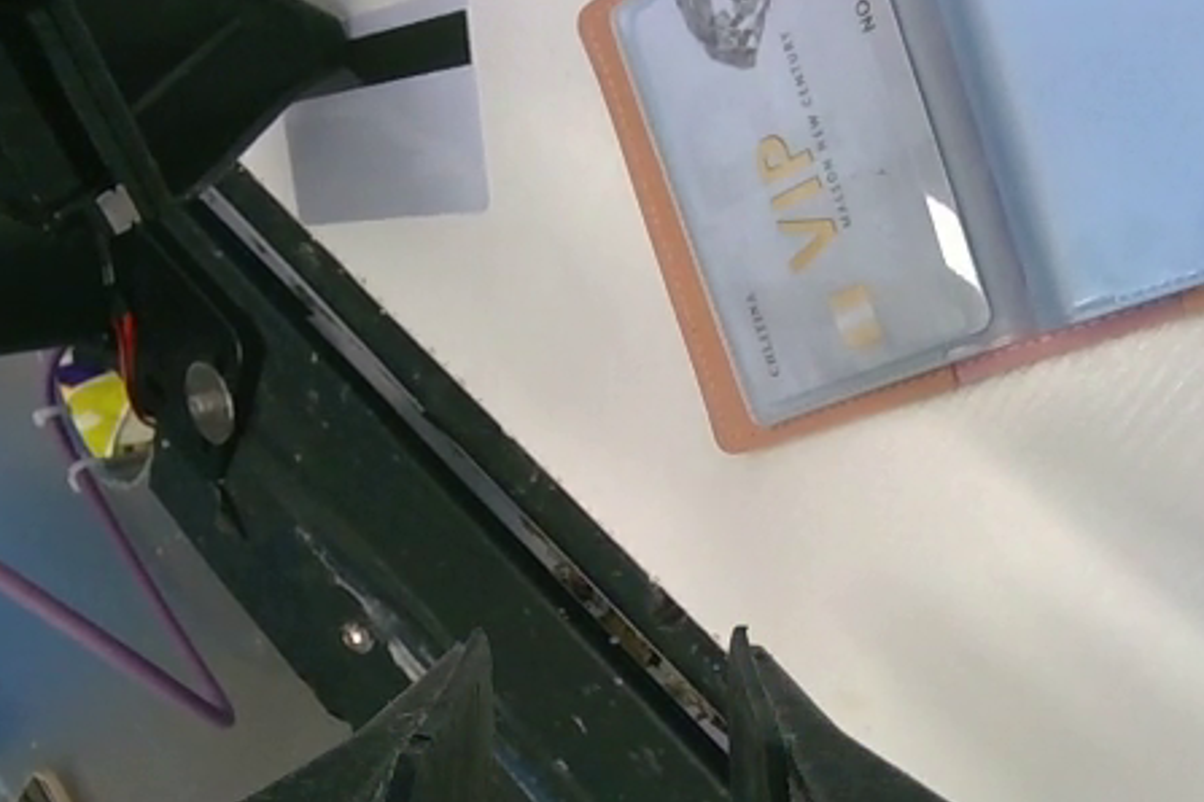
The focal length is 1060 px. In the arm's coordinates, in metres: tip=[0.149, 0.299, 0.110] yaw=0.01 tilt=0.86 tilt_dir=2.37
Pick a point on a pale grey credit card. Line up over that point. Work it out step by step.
Pale grey credit card: at (766, 52)
Going straight down, the gripper lands at: (914, 511)
Offset right in the picture: about -0.031 m
Offset up in the picture: about 0.089 m
Picture right, in the arm's axes = (cos(yaw), sin(yaw)) = (cos(0.01), sin(0.01)) = (1.000, 0.010)
Picture up, in the arm's axes = (-sin(yaw), cos(yaw)) = (-0.010, 1.000)
Move = offset right * picture right + offset up * picture up = -0.031 * (1.000, 0.010) + 0.089 * (-0.010, 1.000) = (-0.032, 0.089) m
New position = tip + move = (0.149, 0.299) + (-0.032, 0.089) = (0.117, 0.388) m
Distance to move = sqrt((-0.032)^2 + 0.089^2) = 0.095 m
Lined up before moving (within 0.02 m)? 0.095 >= 0.02, so no
